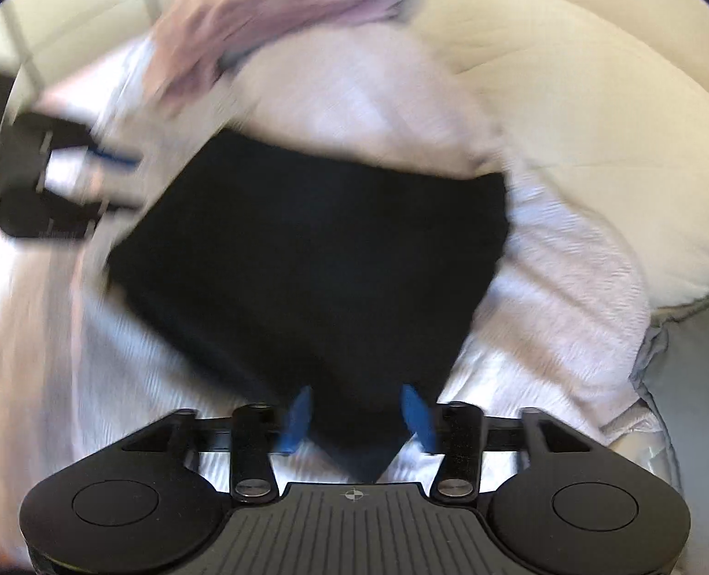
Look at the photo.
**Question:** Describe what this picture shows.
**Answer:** A black gripper with blue-tipped fingers is held over a piece of dark cloth lying on rumpled pale fabric, with a cream cushion-like object at the upper right and a dusty pink cloth at the top.

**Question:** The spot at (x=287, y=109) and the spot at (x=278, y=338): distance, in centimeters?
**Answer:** 34.8

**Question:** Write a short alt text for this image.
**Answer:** A robot gripper reaches toward dark fabric spread on light bedding.

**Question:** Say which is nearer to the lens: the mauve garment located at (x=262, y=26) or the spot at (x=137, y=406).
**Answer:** spot at (x=137, y=406)

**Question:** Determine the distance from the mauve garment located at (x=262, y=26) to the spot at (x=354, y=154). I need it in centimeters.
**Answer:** 30.7

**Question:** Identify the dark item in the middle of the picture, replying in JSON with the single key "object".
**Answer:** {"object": "black cloth"}

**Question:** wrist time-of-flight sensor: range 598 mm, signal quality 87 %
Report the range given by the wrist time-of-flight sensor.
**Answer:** The wrist time-of-flight sensor gives a range of 598 mm.

